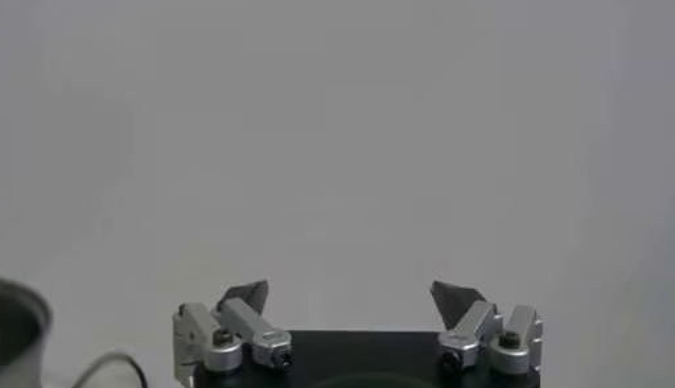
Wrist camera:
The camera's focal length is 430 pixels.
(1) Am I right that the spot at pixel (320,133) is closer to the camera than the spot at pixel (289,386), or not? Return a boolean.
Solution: False
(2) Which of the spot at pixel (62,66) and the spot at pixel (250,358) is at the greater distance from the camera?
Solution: The spot at pixel (62,66) is further.
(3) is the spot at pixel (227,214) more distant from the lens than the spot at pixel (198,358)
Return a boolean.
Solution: True
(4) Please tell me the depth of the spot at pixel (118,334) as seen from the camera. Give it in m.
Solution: It's 0.572m away.
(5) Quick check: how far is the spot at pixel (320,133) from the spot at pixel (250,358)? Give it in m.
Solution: Estimated: 0.349m.
